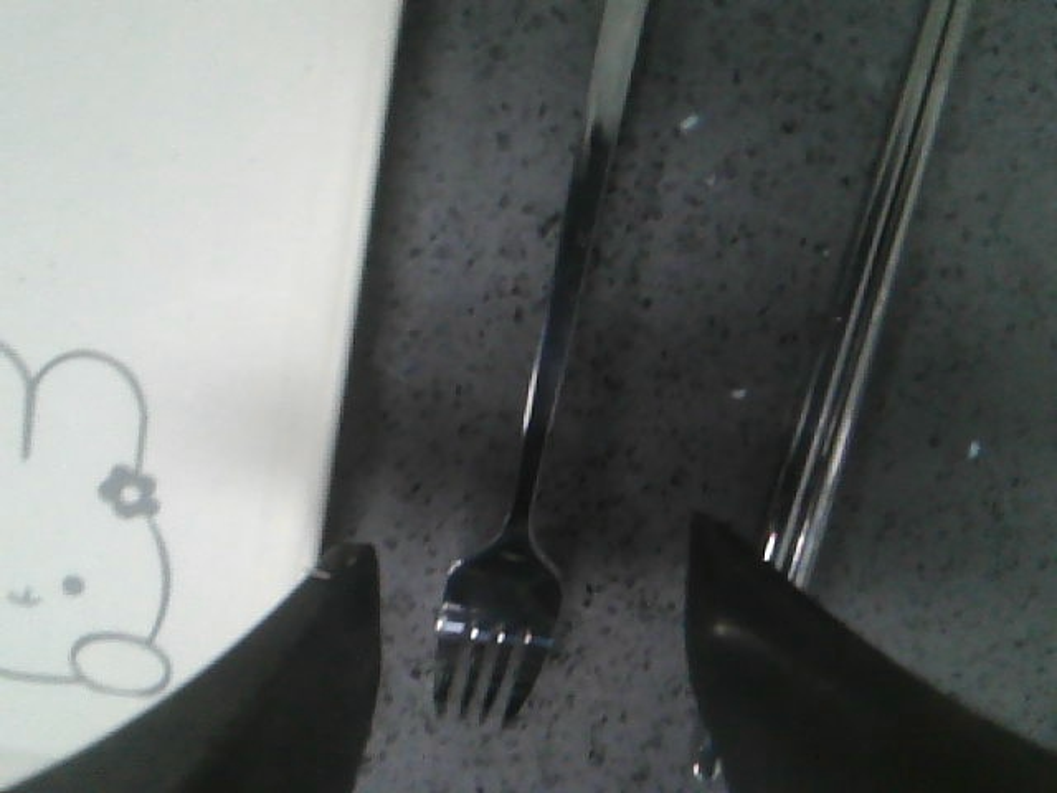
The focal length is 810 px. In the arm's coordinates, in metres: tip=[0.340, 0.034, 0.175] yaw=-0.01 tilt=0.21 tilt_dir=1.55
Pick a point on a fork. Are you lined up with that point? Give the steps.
Fork: pixel (501, 603)
Where the gripper would land: (540, 491)
Offset right in the image ≈ -0.009 m
Offset up in the image ≈ -0.023 m
Image right, in the arm's axes = (cos(yaw), sin(yaw)) = (cos(-0.01), sin(-0.01)) = (1.000, -0.010)
Image up, in the arm's axes = (-sin(yaw), cos(yaw)) = (0.010, 1.000)
Move = offset right * image right + offset up * image up = -0.009 * (1.000, -0.010) + (-0.023) * (0.010, 1.000) = (-0.009, -0.023) m
New position = tip + move = (0.340, 0.034) + (-0.009, -0.023) = (0.331, 0.011) m
Length of the move = sqrt((-0.009)^2 + (-0.023)^2) = 0.025 m
Lined up (within 0.02 m)? 0.025 >= 0.02, so no
